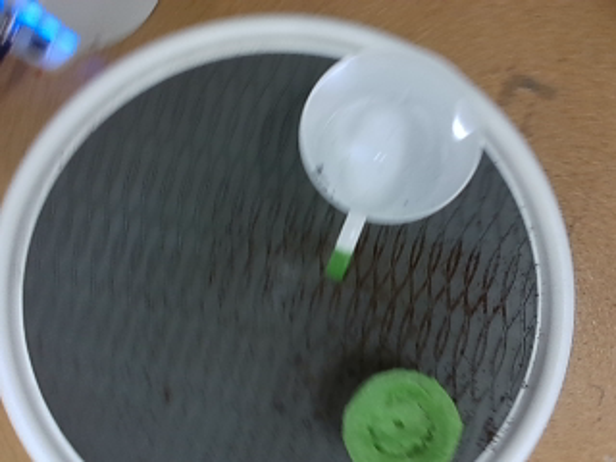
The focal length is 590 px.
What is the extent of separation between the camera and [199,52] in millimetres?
318

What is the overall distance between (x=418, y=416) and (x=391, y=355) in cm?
4.2

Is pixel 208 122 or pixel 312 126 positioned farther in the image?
pixel 208 122

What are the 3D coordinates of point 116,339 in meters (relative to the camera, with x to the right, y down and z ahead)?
(-0.107, 0.058, 0.314)

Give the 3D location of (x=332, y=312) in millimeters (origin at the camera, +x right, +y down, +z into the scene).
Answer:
(8, 44, 314)

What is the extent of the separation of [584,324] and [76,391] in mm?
382

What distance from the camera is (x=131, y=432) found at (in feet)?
1.02

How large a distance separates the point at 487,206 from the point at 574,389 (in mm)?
243

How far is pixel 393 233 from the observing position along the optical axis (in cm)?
31.6

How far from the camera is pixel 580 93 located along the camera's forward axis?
1.628 ft

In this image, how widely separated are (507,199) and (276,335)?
14.3cm

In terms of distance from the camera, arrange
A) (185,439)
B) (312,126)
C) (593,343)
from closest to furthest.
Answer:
(312,126) → (185,439) → (593,343)

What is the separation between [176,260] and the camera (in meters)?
0.32

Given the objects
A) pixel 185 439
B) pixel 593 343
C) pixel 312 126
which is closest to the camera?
pixel 312 126

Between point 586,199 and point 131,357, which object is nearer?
point 131,357

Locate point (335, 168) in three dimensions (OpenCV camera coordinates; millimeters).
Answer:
(10, -32, 306)

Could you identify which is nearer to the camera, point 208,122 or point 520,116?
point 208,122

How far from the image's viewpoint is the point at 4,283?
311mm

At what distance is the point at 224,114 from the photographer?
32.1 cm

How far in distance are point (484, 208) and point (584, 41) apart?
273mm

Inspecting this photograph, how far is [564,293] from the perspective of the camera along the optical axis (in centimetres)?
30.0

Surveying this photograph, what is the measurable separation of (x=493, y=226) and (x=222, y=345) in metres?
0.16

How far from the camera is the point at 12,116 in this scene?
1.643 feet
